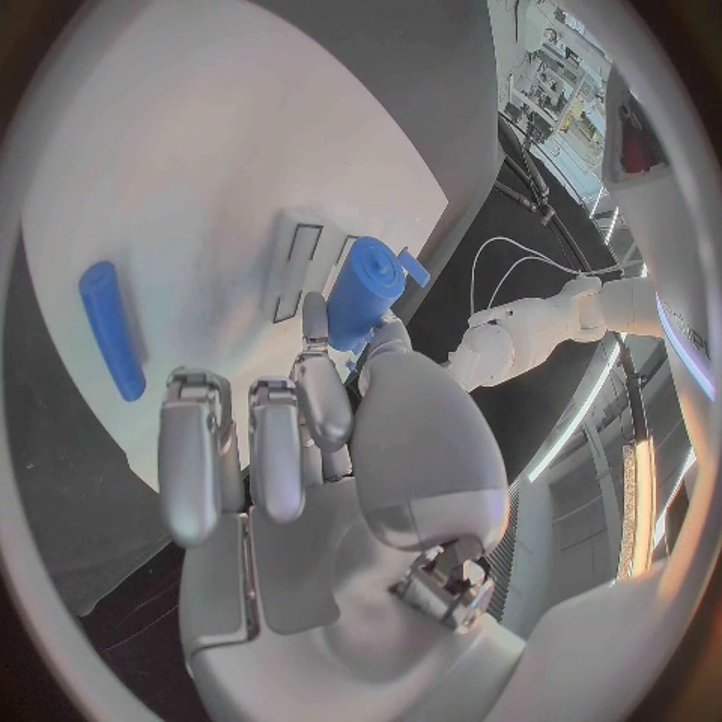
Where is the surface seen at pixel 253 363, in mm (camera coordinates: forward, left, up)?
(152, 81, -2)

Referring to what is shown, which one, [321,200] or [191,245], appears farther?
[321,200]

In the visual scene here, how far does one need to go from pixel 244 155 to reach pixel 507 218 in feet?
2.490

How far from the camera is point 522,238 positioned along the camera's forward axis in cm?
47.7

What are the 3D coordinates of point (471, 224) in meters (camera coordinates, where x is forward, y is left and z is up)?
(0.551, -0.390, 0.359)

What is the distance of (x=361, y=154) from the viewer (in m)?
0.100

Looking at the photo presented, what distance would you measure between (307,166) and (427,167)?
0.149 m

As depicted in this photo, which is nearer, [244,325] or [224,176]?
[224,176]

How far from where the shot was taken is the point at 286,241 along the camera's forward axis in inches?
3.88

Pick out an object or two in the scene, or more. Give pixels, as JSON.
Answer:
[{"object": "flange", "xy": [364, 291]}]

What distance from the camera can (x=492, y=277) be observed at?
0.556 meters

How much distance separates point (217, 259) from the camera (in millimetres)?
77

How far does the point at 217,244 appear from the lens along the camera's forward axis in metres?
0.072

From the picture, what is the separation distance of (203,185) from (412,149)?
15.6 cm

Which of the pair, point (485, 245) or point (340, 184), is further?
point (485, 245)

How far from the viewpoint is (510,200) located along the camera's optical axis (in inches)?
18.47

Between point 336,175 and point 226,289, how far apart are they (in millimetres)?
79

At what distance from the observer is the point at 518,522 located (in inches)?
48.47
